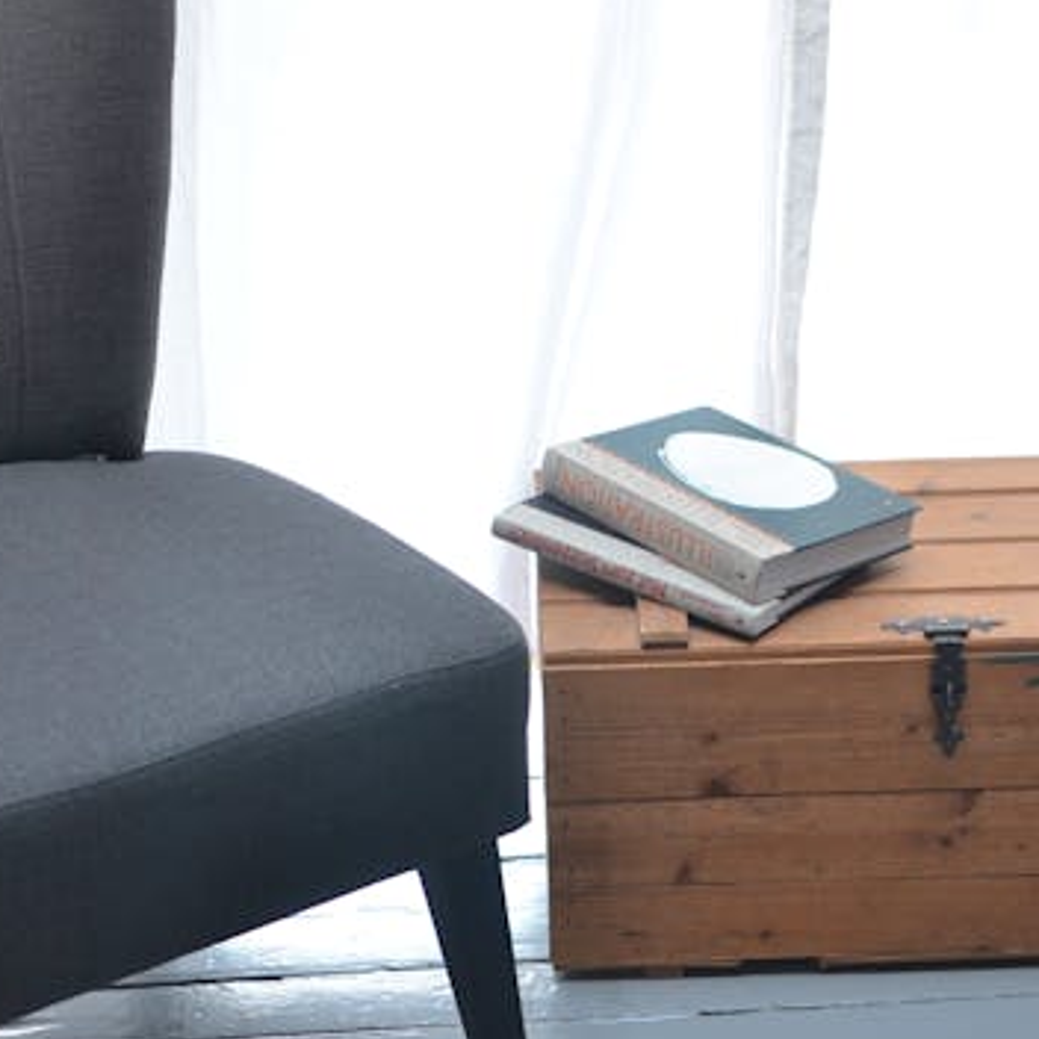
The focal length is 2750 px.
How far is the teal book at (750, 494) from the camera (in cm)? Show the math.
Edges: (539, 476), (916, 511)
Actual span ≈ 30.1 cm
Span in the image = sqrt((916 - 539)^2 + (511 - 476)^2) = 379 px
Depth = focal length * actual span / span in the image = 2750 * 30.1 / 379 = 218.4 cm
